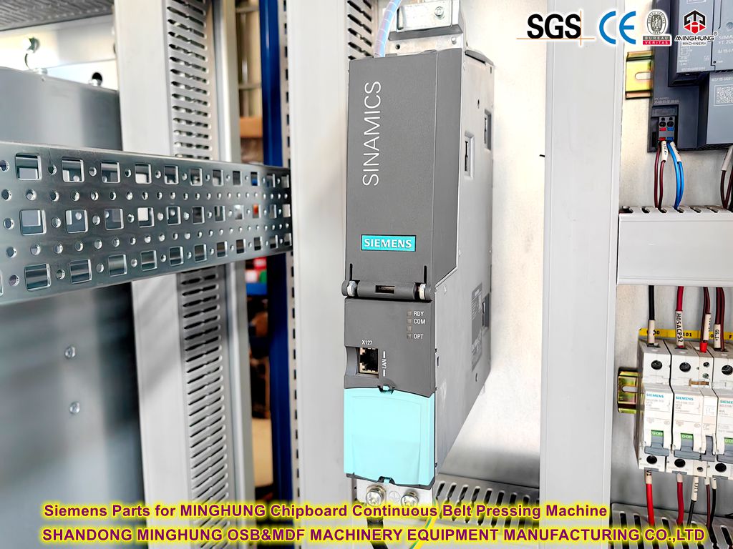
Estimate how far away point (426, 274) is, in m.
0.356
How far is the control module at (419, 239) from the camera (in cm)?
38.2
